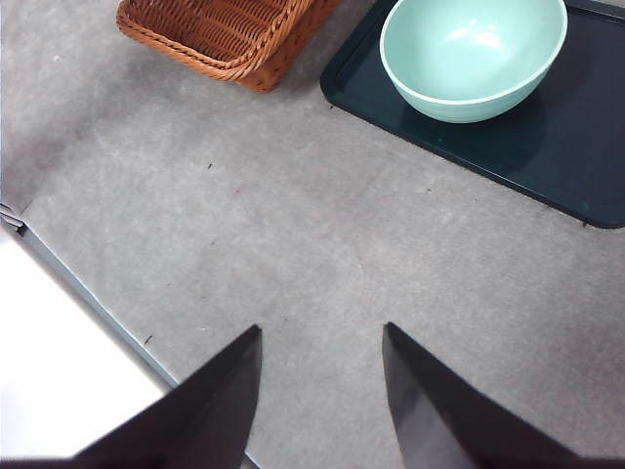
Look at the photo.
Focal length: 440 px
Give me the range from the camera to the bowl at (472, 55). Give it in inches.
It's roughly 13.7 in from the lens.
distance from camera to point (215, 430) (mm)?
Close to 85 mm.
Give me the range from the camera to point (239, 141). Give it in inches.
That's 15.7 in.
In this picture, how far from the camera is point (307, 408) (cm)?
Its depth is about 29.7 cm.
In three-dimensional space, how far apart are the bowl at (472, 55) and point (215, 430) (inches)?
Estimated: 13.7 in.
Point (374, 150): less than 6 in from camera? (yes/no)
No.
